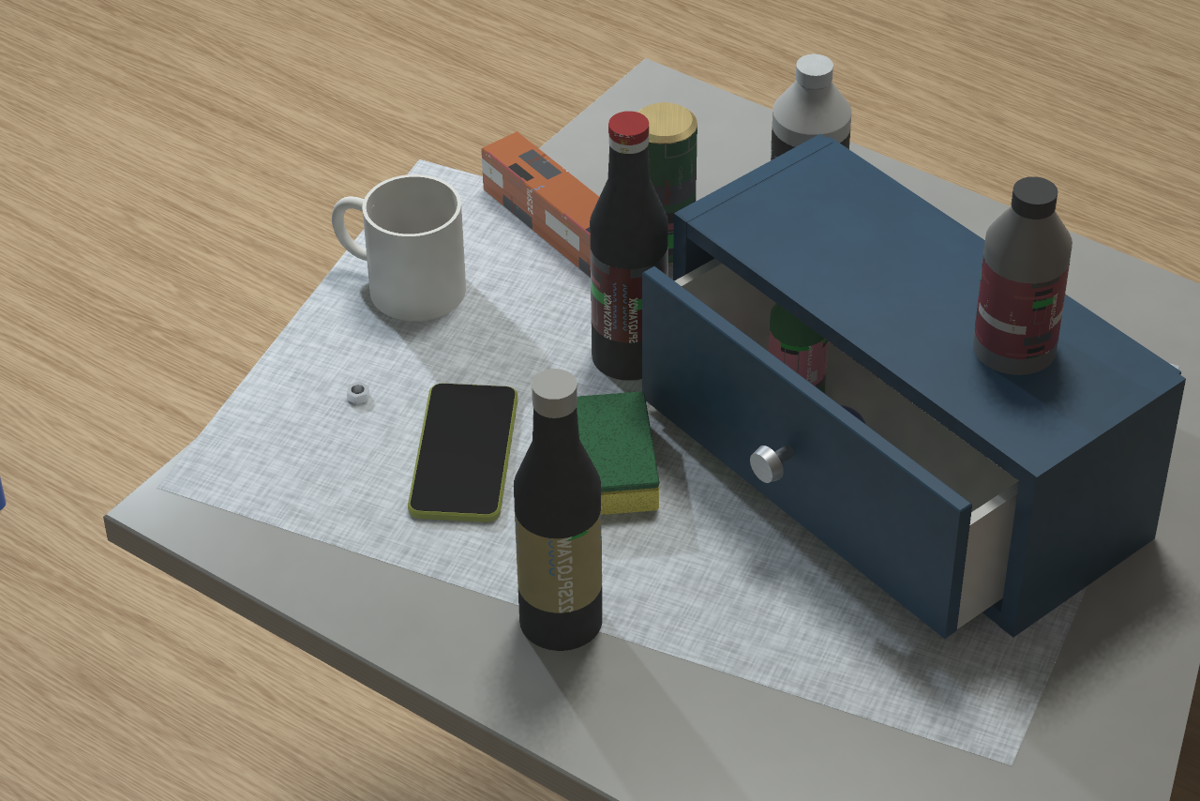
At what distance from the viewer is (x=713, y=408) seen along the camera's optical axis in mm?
1965

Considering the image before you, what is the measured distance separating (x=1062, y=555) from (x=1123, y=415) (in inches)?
4.54

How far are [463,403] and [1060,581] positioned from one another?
0.48 metres

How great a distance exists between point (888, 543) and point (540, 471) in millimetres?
265

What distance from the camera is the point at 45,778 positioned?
264.6cm

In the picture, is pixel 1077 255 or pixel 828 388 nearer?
pixel 828 388

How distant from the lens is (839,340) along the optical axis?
188.3 cm

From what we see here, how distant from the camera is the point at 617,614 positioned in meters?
1.90

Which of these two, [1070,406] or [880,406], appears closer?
[1070,406]

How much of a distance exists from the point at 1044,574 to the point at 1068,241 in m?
0.24

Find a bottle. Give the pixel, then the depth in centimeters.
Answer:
(1023,282), 178.8 centimeters

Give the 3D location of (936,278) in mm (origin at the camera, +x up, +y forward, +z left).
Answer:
(90, 1923, -246)

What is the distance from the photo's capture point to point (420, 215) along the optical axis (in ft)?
7.08

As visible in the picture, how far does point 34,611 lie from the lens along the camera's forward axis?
9.232 ft

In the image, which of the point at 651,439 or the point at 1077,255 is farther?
the point at 1077,255

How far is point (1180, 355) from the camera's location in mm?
2098

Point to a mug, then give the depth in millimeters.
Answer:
(410, 246), 2083 millimeters

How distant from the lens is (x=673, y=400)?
2006 mm

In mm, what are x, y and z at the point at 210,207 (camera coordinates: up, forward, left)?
(243, 3315, 491)
